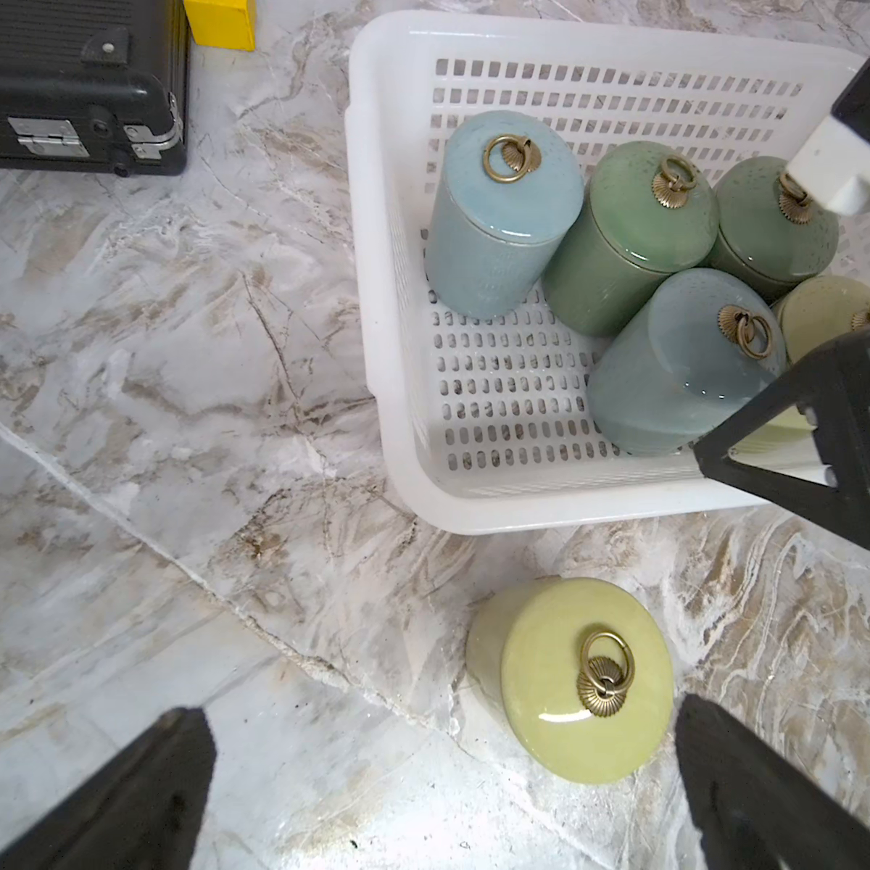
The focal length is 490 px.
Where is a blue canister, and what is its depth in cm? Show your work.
Location: (507, 204)
Endpoints: (435, 202), (567, 229)
Size in pixels = √((567 - 435)² + (229 - 202)²) = 135 px
True size ≈ 7.2 cm
Depth = focal length · true size / size in pixels = 490 · 7.2 / 135 = 26.1 cm
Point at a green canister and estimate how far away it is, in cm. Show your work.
Location: (643, 233)
Endpoints: (578, 217), (683, 269)
Size in pixels = √((683 - 578)² + (269 - 217)²) = 117 px
True size ≈ 6.5 cm
Depth = focal length · true size / size in pixels = 490 · 6.5 / 117 = 27.2 cm
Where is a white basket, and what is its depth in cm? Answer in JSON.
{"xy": [498, 454], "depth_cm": 31.5}
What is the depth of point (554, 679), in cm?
20.2
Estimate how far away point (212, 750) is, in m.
0.096
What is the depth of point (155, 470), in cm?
28.3
